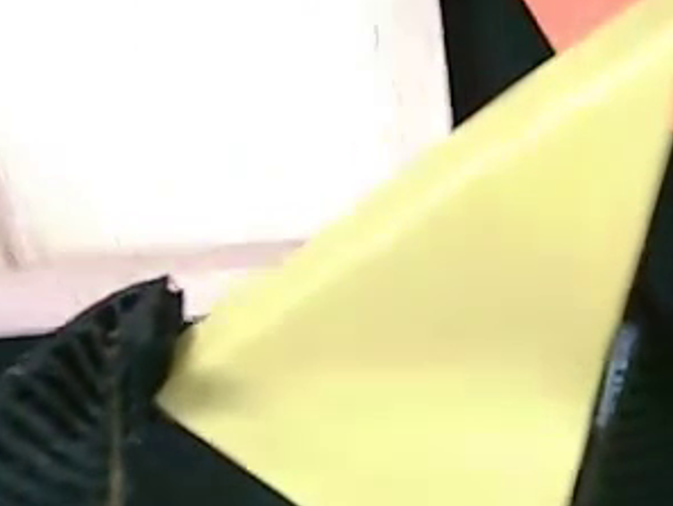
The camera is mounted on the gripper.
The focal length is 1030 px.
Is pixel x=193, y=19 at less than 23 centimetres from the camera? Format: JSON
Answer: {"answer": true}
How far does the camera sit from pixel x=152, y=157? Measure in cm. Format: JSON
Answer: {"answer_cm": 18.9}
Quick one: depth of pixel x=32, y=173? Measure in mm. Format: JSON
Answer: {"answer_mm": 191}
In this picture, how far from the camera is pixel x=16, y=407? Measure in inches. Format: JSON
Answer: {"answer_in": 4.1}
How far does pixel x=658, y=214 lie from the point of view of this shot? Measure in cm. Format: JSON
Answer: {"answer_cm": 19.2}
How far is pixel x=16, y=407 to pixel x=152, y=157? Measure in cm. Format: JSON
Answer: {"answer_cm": 9.2}
